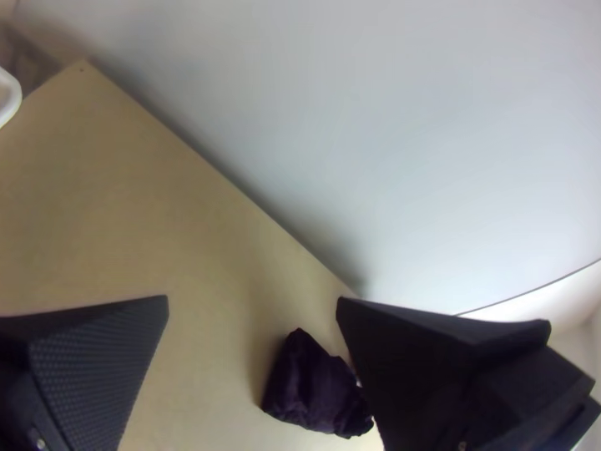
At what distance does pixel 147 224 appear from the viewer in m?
0.377

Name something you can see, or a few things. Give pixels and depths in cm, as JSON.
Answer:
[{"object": "table", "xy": [121, 184], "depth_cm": 36.0}]

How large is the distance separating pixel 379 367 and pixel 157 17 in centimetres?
61.5

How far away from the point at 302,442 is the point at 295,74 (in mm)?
722

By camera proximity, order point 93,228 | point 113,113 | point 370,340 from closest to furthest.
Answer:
point 370,340, point 93,228, point 113,113

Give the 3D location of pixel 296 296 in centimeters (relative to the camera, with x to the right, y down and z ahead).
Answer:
(-0.6, 15.1, 60.7)

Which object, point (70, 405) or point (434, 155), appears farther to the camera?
point (434, 155)

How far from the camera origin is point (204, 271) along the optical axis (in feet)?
1.428

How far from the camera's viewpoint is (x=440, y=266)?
2.891 ft

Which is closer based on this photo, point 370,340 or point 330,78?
point 370,340

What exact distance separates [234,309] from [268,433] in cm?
24.3

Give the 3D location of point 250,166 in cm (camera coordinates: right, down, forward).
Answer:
(-11.6, -14.1, 67.2)

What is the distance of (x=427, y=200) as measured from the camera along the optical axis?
0.682 m

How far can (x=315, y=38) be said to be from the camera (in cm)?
43.0

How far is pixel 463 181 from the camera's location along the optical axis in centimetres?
62.1

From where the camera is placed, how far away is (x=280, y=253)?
0.609m

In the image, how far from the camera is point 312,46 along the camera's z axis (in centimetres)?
44.2

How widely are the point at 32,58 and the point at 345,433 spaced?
4.000 ft
